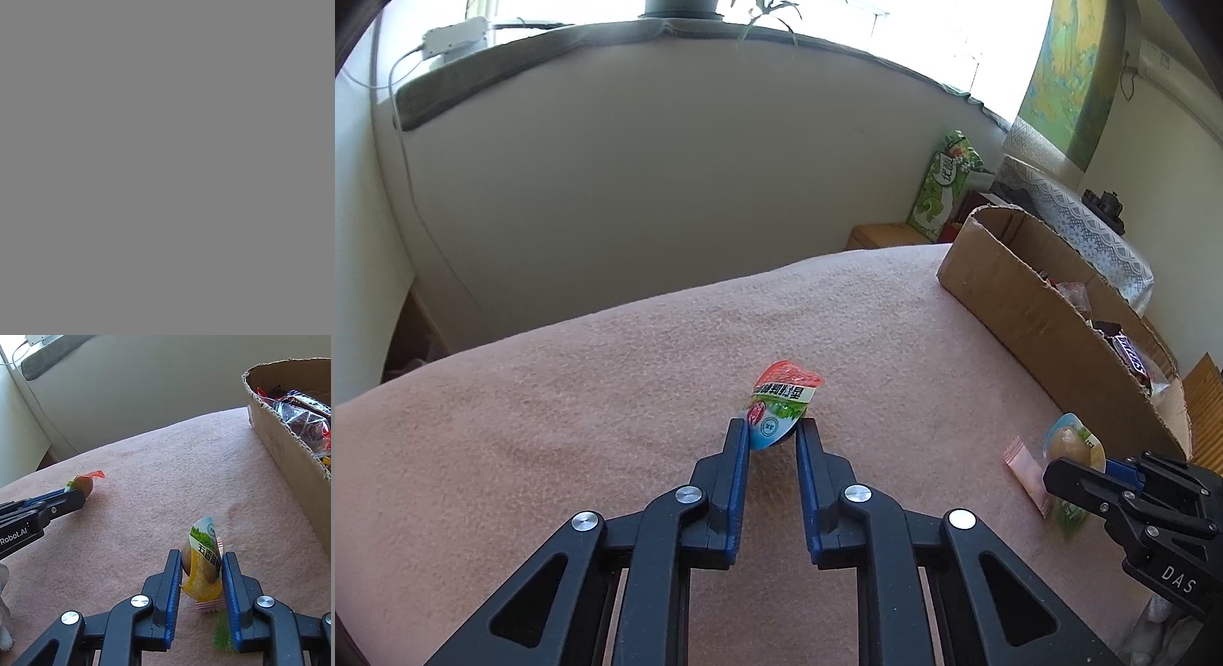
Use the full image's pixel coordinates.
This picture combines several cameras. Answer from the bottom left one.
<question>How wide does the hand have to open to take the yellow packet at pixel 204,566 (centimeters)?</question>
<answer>1.9 cm</answer>
